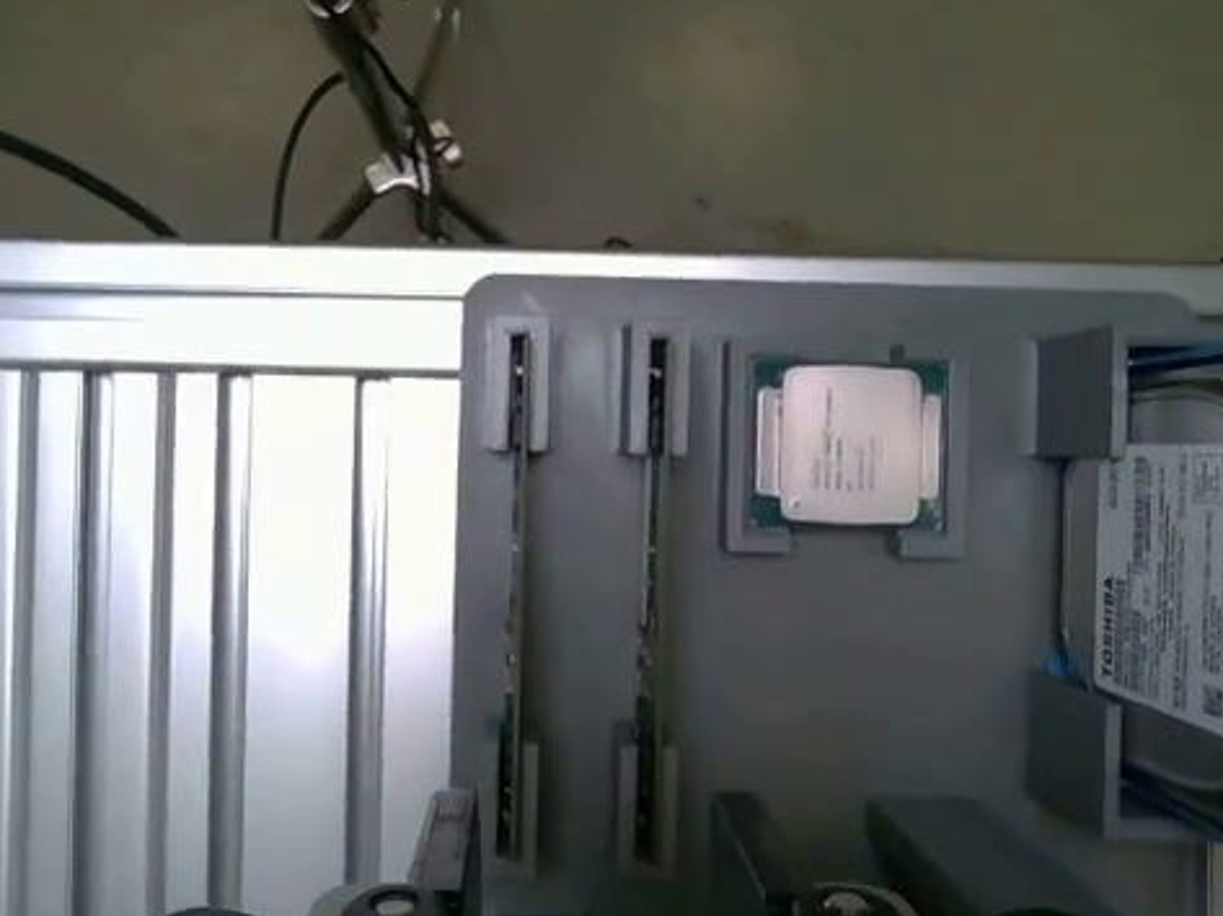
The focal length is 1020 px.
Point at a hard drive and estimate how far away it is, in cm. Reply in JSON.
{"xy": [1198, 536], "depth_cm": 22.1}
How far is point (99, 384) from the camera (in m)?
0.297
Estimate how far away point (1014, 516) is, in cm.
28.2
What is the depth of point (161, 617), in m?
0.297
